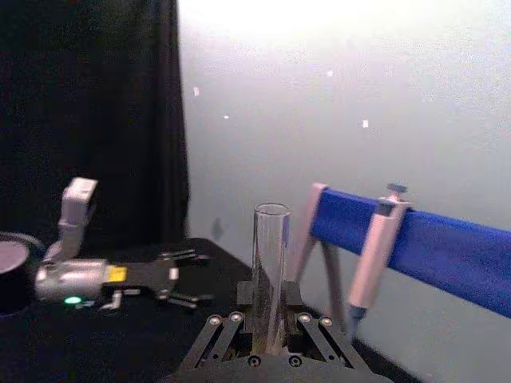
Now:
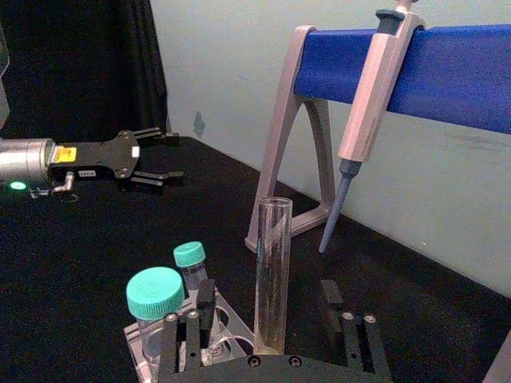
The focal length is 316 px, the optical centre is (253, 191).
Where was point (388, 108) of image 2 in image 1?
[389, 266]
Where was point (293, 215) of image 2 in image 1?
hidden
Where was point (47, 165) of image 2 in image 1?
[101, 284]
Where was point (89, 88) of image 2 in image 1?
[122, 191]
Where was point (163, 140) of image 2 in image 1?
[196, 262]
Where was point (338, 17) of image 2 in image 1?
[346, 169]
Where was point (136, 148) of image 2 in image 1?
[174, 270]
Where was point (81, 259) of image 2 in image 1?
[108, 370]
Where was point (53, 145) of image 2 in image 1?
[107, 265]
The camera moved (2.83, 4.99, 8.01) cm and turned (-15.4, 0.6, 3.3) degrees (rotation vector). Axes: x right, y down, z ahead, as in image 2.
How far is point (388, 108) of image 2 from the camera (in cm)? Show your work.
Same point in image 1: (389, 266)
Lens distortion: small
Without the rotation = (389, 266) rotated by (15.4, -0.6, -3.3) degrees = (384, 172)
Shift in y = 172 − 108 = 64 px
Pixels from centre = 172 − 191 = -19 px
Depth = (focal length × move down − pixels from centre × move ahead) ÷ shift = (316 × 4.99 − (-19) × 8.01) ÷ 64 = (1576.84 − (-152.19)) ÷ 64 = 1729.03 ÷ 64 = 27.0 cm
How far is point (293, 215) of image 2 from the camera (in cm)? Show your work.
Same point in image 1: hidden, so can't triangulate
Estimated depth ≈ 50.2 cm
